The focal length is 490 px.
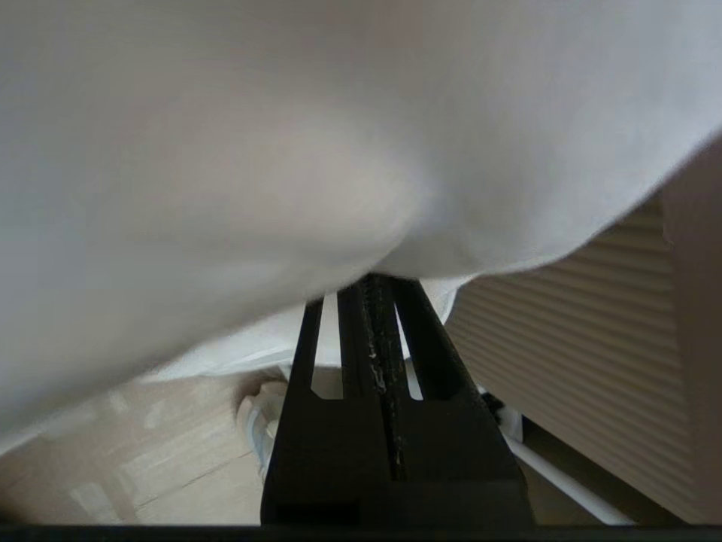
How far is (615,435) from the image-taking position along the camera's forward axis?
34.0cm

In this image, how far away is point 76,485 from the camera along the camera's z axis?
579 mm

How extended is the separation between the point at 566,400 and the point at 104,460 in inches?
21.16

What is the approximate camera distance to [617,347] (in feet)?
0.991

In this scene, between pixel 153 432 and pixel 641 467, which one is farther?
pixel 153 432

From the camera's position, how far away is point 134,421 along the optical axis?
593 millimetres

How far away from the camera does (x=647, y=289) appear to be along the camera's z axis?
0.865 feet

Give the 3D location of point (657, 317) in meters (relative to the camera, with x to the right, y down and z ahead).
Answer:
(0.154, 0.024, 0.264)

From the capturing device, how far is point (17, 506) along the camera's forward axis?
55.6 cm

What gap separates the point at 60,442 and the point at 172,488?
6.09 inches

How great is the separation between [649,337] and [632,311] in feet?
0.053

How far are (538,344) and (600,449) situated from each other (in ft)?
0.278

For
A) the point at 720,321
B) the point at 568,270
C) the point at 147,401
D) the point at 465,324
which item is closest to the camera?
the point at 720,321

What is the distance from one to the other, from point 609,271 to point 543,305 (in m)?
0.078

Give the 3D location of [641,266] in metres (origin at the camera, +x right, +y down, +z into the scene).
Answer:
(0.145, -0.003, 0.262)

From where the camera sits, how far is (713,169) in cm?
9.9

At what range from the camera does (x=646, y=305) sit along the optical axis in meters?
0.269

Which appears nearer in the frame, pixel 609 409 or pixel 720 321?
pixel 720 321

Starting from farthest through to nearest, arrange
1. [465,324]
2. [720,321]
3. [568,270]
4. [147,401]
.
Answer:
[147,401]
[465,324]
[568,270]
[720,321]

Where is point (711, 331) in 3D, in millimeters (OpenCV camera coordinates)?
(75, 13, 110)

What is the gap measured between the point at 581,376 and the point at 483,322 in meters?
0.119

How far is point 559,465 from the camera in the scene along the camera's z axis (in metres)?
0.527
